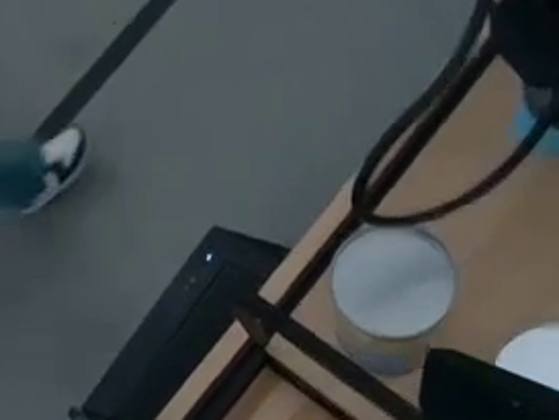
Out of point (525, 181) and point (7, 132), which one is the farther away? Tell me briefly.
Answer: Point (7, 132), by depth.
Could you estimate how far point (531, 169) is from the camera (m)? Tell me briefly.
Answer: 0.50 metres, roughly.
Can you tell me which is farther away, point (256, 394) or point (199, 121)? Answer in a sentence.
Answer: Point (199, 121) is more distant.
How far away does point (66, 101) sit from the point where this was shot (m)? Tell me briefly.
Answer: 1.77 metres from the camera.
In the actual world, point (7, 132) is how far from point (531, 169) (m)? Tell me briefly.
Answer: Best guess: 1.56 metres.
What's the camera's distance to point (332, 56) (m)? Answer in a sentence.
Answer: The depth is 1.70 metres.
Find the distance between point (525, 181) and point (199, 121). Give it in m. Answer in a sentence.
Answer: I'd say 1.25 metres.
